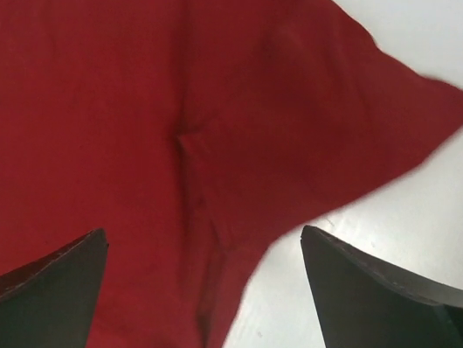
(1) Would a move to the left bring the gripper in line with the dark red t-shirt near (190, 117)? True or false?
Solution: true
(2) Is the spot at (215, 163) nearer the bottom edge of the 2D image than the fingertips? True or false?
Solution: false
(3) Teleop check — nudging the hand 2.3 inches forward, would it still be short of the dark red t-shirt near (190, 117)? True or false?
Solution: true
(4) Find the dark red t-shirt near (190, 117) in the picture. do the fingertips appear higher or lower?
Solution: lower
